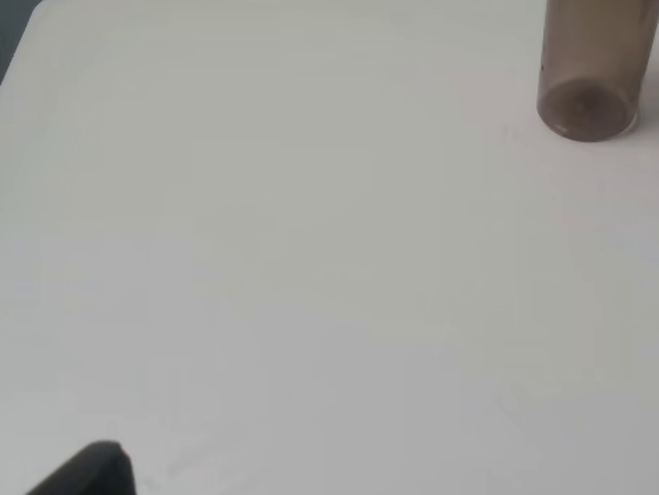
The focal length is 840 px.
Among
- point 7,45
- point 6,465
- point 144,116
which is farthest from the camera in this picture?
point 7,45

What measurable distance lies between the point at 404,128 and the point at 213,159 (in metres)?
0.123

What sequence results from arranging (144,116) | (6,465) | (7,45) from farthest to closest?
(7,45)
(144,116)
(6,465)

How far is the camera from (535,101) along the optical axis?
0.555m

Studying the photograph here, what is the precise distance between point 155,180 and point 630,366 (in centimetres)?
29.7

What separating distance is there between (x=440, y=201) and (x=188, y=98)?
0.193 metres

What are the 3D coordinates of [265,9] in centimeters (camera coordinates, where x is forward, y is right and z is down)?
(64.4, -4.8, -17.9)

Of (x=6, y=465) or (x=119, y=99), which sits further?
(x=119, y=99)

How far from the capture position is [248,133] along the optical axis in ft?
1.810

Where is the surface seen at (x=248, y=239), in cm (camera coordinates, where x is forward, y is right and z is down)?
(49.0, -4.6, -0.5)

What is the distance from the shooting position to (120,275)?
18.81 inches

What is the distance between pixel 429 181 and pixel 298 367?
15.1 cm

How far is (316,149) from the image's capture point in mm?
537

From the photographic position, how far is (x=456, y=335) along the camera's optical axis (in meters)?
0.435

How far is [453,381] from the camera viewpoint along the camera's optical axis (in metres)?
0.416

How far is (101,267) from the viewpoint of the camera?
48.3 cm

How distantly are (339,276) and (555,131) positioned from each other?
175mm

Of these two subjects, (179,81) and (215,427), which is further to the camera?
(179,81)

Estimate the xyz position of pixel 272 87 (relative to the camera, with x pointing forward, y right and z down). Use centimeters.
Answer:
(58.2, -3.9, -10.9)

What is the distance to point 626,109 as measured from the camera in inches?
20.09

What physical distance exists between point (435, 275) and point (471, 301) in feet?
0.087

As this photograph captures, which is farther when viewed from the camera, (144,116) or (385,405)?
(144,116)

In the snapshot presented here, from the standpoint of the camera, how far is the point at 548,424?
15.64 inches
